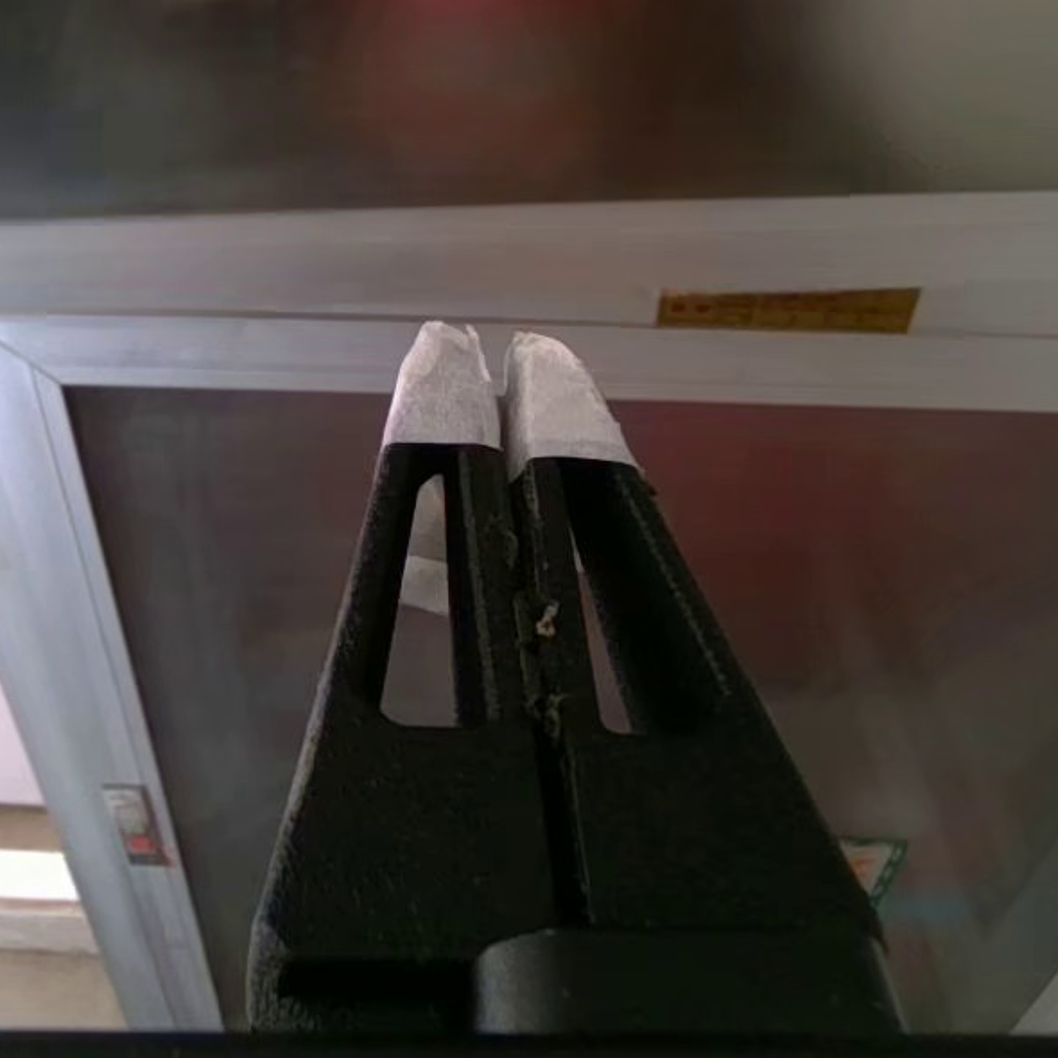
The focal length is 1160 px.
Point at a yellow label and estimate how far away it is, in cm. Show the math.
Position in the image: (745, 311)
Edges: (659, 311), (913, 311)
Apparent span = 913 - 659 = 254 px
Real span ≈ 8.5 cm
Distance = focal length · real span / apparent span = 1160 · 8.5 / 254 = 38.8 cm
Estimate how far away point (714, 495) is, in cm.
45.2
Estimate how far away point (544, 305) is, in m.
0.400
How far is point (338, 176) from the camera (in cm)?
38.0
